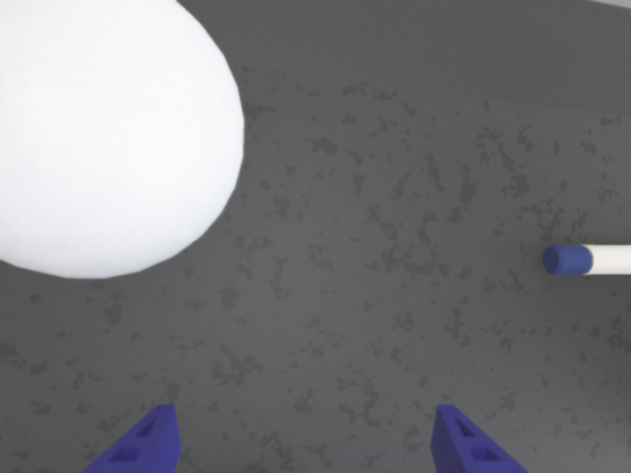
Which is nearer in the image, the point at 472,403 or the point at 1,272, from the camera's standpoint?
the point at 1,272

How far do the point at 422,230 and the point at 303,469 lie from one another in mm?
94

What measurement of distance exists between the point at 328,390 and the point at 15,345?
0.102m

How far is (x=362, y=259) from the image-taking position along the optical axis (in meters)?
0.151

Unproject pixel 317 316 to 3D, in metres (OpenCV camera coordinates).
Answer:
(0.001, 0.028, 0.149)

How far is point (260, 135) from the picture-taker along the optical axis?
143 millimetres

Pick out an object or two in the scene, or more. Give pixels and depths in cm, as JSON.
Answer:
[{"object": "ball", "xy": [110, 134], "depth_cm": 7.3}]

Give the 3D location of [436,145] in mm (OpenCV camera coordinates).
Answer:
(44, -33, 154)

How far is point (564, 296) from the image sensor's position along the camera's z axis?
0.165 meters

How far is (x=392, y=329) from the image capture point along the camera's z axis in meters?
0.154

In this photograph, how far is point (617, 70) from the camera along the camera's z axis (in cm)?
16.5

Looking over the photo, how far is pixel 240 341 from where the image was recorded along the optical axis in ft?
0.476

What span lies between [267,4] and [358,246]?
8.7 centimetres

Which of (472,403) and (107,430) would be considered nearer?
(107,430)

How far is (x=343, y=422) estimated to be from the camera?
0.153 meters

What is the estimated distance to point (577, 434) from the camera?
6.64 inches

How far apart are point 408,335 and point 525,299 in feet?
0.157

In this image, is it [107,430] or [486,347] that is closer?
[107,430]
